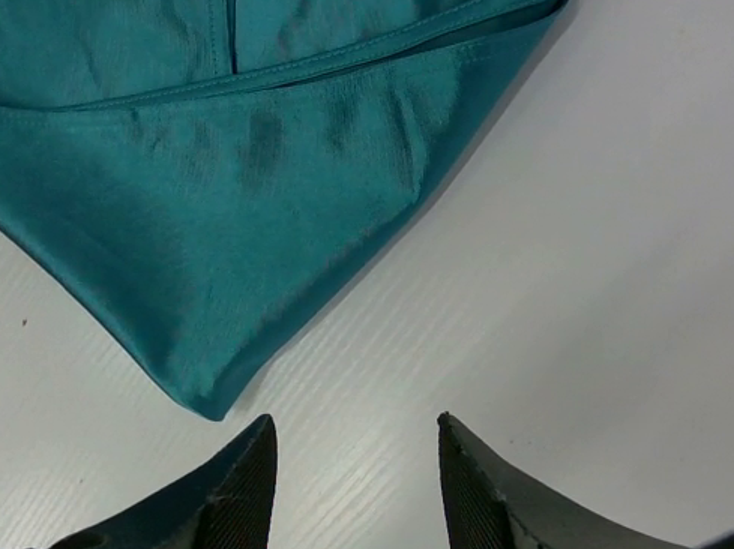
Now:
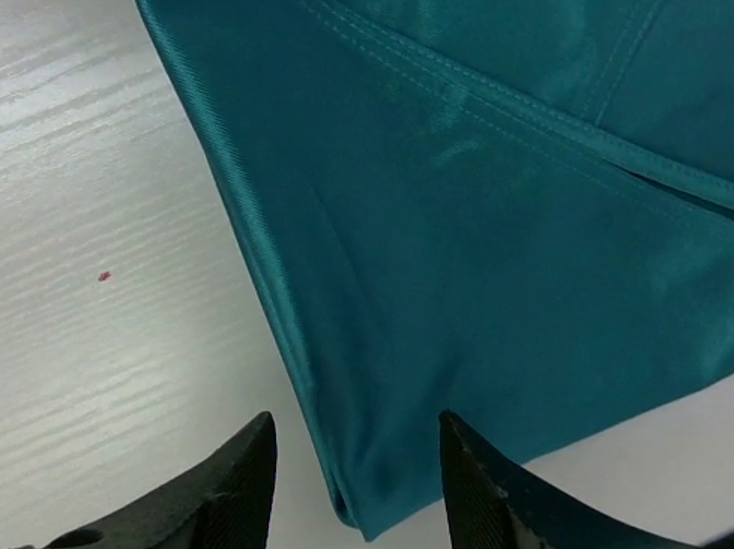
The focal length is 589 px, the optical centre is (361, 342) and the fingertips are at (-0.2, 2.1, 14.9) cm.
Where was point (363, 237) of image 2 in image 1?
[111, 229]
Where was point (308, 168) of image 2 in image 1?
[58, 207]
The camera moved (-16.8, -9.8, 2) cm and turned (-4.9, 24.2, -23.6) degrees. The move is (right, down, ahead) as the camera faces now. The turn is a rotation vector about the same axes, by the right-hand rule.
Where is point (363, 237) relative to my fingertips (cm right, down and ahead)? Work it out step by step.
Match in image 1: (111, 229)
Lens distortion: small
Without the rotation = (111, 229) rotated by (4.9, -24.2, 23.6) degrees = (-165, -57)
Shift in x = -165 − 363 = -528 px
Pixels from centre = -165 − 361 = -526 px
Depth = (focal length × move right − pixels from centre × move ahead) ÷ shift = (589 × (-16.8) − (-526) × 2) ÷ (-528) = (-9895.2 − (-1052)) ÷ (-528) = -8843.2 ÷ (-528) = 16.7 cm
Right of the camera = (x − centre x) × depth ÷ focal length = (363 − 361) × 16.7 ÷ 589 = 0.1 cm
Down from the camera = (y − centre y) × depth ÷ focal length = (237 − 342) × 16.7 ÷ 589 = -3.0 cm
Offset = (right, down, depth) − fingertips = (0.1, -3.0, 16.7) − (-0.2, 2.1, 14.9) = (0.3, -5.1, 1.8) cm
Between the fingers? no
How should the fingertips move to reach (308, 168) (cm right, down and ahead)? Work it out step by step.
Match in image 1: (58, 207)
Lens distortion: small
Without the rotation = (58, 207) rotated by (4.9, -24.2, 23.6) degrees = (-243, -135)
Shift in x = -243 − 308 = -551 px
Pixels from centre = -243 − 361 = -604 px
Depth = (focal length × move right − pixels from centre × move ahead) ÷ shift = (589 × (-16.8) − (-604) × 2) ÷ (-551) = (-9895.2 − (-1208)) ÷ (-551) = -8687.2 ÷ (-551) = 15.8 cm
Right of the camera = (x − centre x) × depth ÷ focal length = (308 − 361) × 15.8 ÷ 589 = -1.4 cm
Down from the camera = (y − centre y) × depth ÷ focal length = (168 − 342) × 15.8 ÷ 589 = -4.7 cm
Offset = (right, down, depth) − fingertips = (-1.4, -4.7, 15.8) − (-0.2, 2.1, 14.9) = (-1.2, -6.8, 0.9) cm
Between the fingers? no
